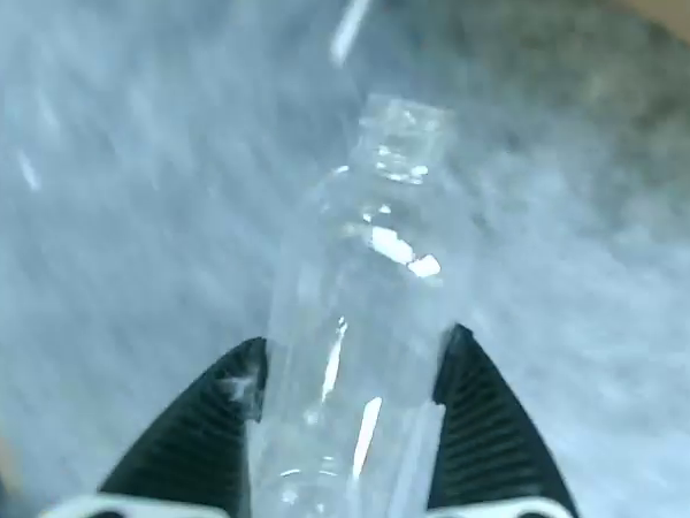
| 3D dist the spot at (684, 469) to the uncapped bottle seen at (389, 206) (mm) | 126 |
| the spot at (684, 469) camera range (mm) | 155 |
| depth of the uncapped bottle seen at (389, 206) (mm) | 121 |
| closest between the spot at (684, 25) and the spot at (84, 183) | spot at (684, 25) |
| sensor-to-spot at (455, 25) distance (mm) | 104 |
